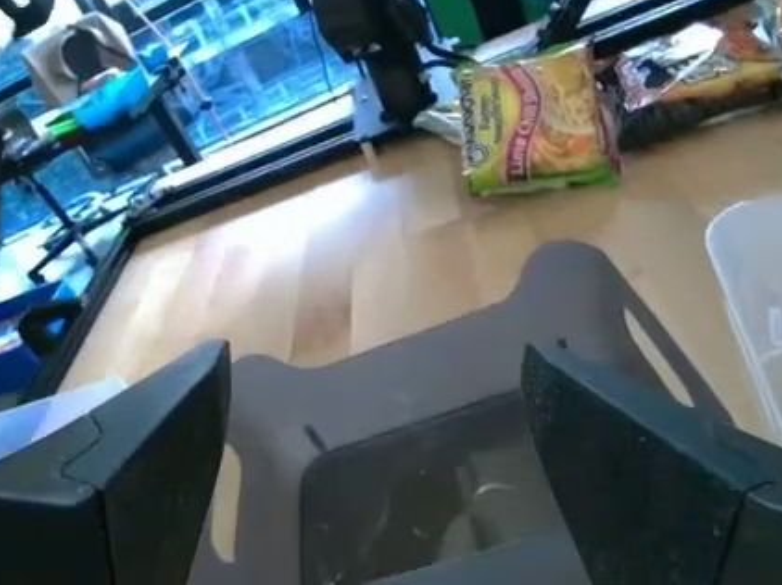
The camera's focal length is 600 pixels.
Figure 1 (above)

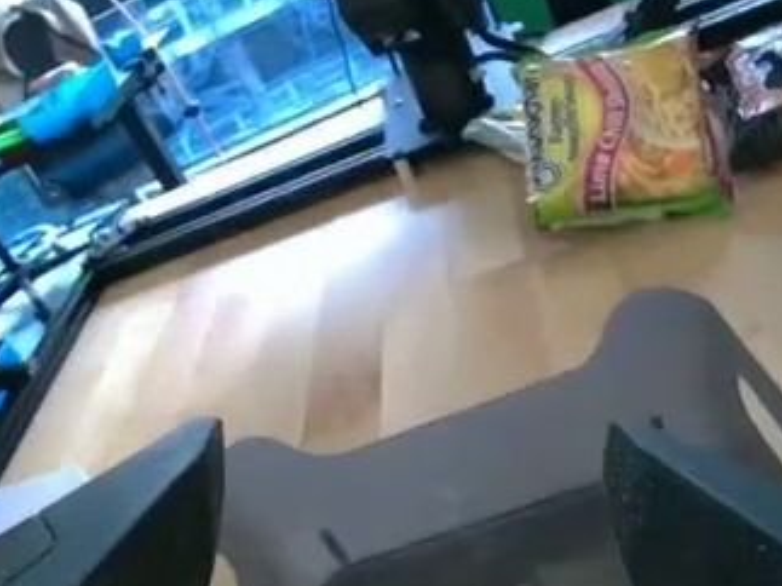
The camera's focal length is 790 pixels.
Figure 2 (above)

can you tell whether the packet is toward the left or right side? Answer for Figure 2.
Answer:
Right.
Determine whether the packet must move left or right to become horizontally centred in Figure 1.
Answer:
Left.
